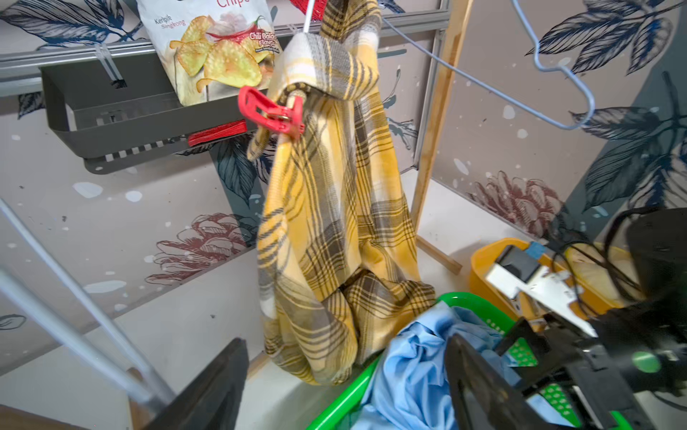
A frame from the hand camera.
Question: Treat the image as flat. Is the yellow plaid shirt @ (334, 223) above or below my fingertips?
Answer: above

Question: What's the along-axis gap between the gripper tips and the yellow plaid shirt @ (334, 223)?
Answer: 18 centimeters

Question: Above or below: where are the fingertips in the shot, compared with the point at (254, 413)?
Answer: above

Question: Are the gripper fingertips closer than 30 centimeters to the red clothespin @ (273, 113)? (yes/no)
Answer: yes

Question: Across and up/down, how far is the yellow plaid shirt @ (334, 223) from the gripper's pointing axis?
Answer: left: 1 centimeter, down: 5 centimeters

